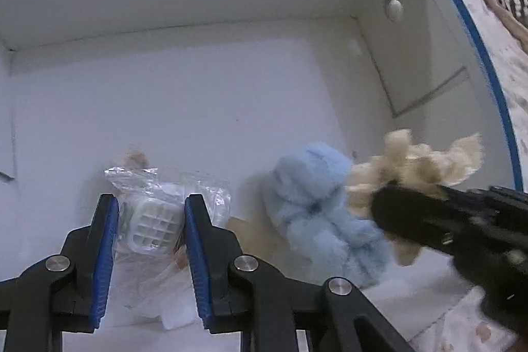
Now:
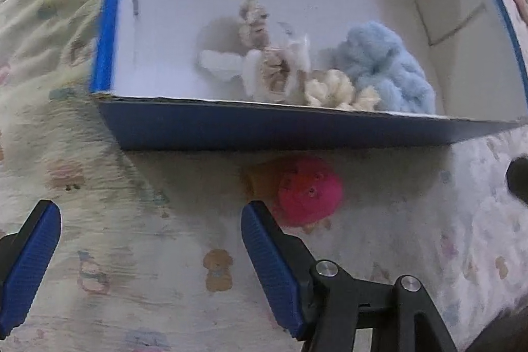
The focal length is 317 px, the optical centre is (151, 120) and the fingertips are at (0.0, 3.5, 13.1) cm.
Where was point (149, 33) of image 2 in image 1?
[26, 201]
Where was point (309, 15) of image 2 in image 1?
[230, 133]
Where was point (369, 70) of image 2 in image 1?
[305, 210]
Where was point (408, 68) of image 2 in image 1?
[358, 206]
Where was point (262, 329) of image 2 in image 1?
out of view
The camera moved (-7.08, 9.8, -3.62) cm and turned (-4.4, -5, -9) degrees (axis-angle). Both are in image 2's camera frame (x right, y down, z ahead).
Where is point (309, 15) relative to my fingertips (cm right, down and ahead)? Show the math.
Match in image 1: (230, 133)
Lens distortion: too large to triangulate
Estimated depth ≈ 25.1 cm
Right of the camera ≈ 14.4 cm
Down from the camera ≈ -9.6 cm
From the fingertips = (right, down, depth) - fingertips = (14.4, -9.6, 25.1) - (0.0, 3.5, 13.1) = (14.4, -13.1, 12.0) cm
Between the fingers? no
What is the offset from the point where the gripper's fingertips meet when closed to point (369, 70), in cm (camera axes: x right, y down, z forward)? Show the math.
Match in image 1: (305, 210)
Lens distortion: too large to triangulate
Estimated depth ≈ 20.5 cm
Right of the camera ≈ 17.2 cm
Down from the camera ≈ -4.0 cm
From the fingertips = (right, down, depth) - fingertips = (17.2, -4.0, 20.5) - (0.0, 3.5, 13.1) = (17.2, -7.5, 7.4) cm
Between the fingers? no
